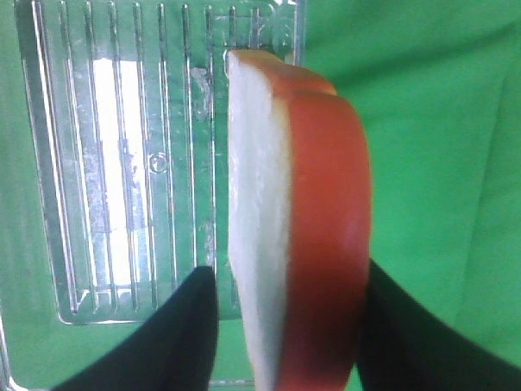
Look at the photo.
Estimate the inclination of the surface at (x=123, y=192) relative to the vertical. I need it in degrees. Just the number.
90

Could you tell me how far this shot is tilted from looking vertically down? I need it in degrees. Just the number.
18

